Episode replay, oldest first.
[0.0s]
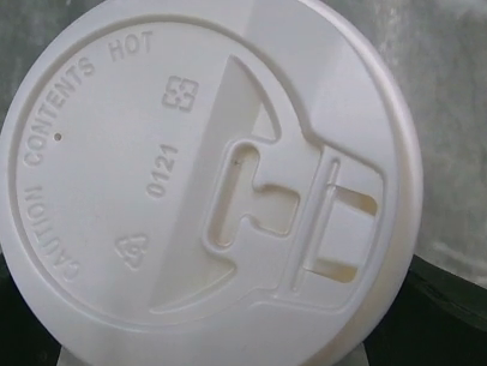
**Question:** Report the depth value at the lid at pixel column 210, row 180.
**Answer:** Depth: 8.6 cm.

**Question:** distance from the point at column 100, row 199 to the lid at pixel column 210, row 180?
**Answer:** I'd say 2.2 cm.

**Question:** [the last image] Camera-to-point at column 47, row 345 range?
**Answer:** That's 12.3 cm.

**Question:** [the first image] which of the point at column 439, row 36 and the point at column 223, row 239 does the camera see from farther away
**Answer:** It would be the point at column 439, row 36.

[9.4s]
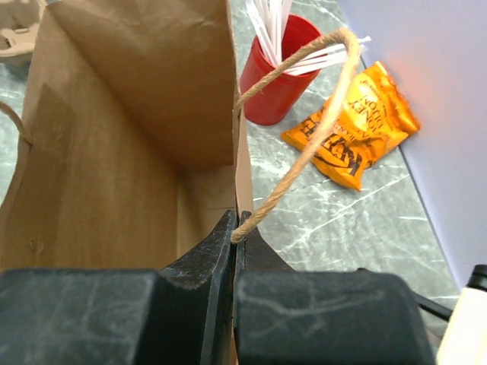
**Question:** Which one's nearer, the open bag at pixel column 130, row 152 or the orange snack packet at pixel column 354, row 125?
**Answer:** The closer one is the open bag.

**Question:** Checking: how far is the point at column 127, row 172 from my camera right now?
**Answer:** Close to 27.3 cm.

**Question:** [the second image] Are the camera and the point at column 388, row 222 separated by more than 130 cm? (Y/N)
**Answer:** N

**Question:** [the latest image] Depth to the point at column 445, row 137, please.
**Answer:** Roughly 52.8 cm.

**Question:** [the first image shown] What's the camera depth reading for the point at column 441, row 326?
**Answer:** I'd estimate 8.5 cm.

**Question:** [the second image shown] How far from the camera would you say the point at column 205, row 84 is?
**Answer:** The depth is 25.2 cm.

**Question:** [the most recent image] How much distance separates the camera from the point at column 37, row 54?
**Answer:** It's 18.4 cm away.

